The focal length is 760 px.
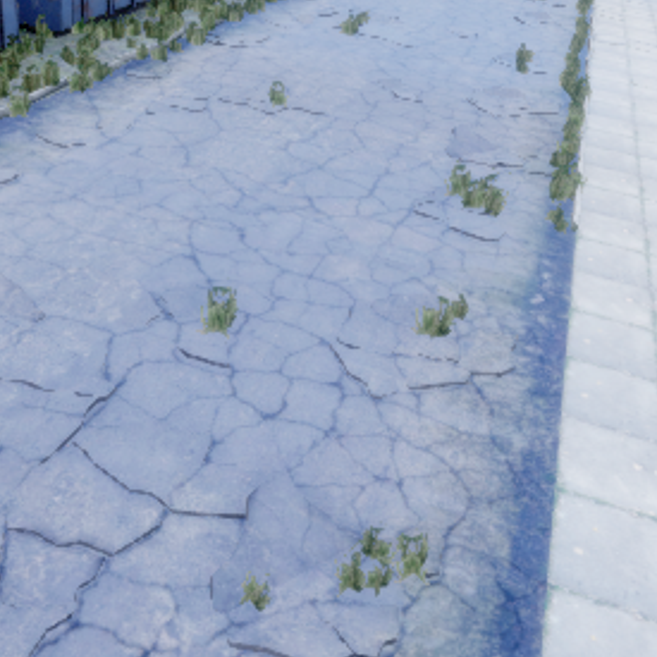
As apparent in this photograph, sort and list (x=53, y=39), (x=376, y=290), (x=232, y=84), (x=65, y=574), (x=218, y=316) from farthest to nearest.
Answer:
(x=53, y=39)
(x=232, y=84)
(x=376, y=290)
(x=218, y=316)
(x=65, y=574)

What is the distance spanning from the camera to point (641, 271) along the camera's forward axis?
33.7ft

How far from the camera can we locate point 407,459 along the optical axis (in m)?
7.02

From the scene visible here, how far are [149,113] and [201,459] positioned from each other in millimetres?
7911

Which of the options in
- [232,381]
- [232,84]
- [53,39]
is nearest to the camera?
[232,381]

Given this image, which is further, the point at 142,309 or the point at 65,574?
the point at 142,309

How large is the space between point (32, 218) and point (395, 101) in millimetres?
7884

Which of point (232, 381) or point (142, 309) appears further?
point (142, 309)

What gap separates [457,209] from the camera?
36.5 ft

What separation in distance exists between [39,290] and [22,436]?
221 centimetres

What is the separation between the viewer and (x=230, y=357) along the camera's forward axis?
7.85m

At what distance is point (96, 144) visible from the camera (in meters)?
11.5

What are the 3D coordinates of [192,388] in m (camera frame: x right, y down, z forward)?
(-1.28, 0.50, 7.43)

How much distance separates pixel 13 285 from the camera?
26.9ft

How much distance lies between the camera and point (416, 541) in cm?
592

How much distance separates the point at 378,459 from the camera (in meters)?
6.98

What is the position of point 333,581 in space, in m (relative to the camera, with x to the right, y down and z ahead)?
(0.04, 1.77, 5.98)

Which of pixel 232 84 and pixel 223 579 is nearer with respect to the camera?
pixel 223 579

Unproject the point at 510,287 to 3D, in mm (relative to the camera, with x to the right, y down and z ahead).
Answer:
(2254, -565, 9523)

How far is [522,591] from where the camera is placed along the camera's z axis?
610cm

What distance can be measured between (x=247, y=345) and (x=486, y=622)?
3.50 metres

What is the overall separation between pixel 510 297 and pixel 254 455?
405 cm

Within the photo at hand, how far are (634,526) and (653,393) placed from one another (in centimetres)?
195
